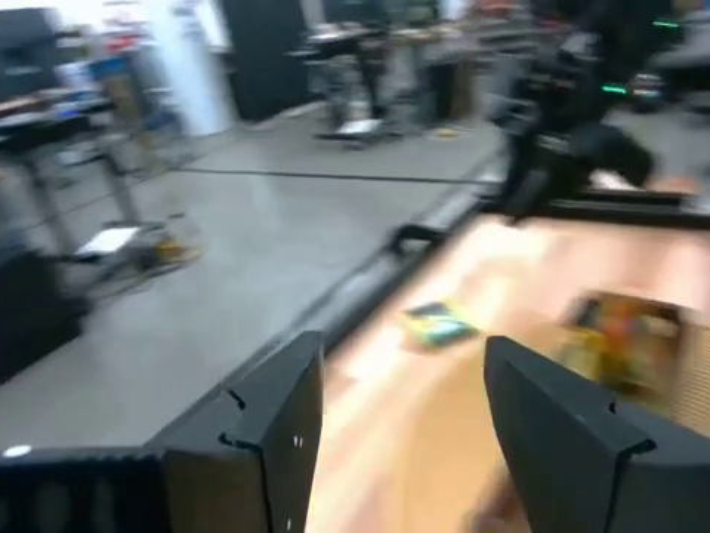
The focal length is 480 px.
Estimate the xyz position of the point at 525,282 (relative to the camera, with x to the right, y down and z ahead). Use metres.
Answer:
(0.201, 0.018, 0.557)

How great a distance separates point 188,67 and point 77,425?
4.443 m

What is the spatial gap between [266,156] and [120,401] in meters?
3.264

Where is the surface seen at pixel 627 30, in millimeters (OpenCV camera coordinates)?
(212, -184, 365)

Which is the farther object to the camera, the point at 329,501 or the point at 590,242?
the point at 590,242

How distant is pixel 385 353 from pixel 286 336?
163.6cm

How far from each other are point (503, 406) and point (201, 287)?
2711 millimetres

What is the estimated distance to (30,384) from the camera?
2.159 metres

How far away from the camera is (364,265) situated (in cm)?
249.8

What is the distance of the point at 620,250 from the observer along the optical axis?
0.572 m

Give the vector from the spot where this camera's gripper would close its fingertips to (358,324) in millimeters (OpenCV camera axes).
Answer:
(-8, 46, 438)

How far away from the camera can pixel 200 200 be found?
12.983 ft

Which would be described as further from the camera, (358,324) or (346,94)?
(346,94)

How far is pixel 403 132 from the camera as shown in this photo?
455.8cm

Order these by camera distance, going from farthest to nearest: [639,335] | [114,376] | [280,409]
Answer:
[114,376], [639,335], [280,409]

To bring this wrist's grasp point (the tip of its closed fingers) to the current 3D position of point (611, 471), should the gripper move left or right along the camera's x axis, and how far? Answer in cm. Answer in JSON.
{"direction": "right", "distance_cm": 2.1}

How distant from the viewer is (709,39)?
2.801ft

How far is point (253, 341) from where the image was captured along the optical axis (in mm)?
2114

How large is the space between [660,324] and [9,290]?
2.543 m

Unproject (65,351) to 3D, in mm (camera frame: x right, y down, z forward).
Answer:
(-1407, 414, 2346)

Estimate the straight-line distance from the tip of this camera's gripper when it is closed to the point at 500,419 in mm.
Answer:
24

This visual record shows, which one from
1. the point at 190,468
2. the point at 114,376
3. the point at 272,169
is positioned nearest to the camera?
the point at 190,468

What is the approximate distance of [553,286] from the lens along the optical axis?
21.13 inches

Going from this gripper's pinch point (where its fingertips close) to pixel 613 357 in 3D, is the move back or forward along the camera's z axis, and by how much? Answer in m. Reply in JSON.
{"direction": "forward", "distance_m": 0.228}

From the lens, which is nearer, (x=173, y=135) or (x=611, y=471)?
(x=611, y=471)

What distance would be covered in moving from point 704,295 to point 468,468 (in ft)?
1.042

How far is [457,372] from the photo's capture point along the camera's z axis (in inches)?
17.71
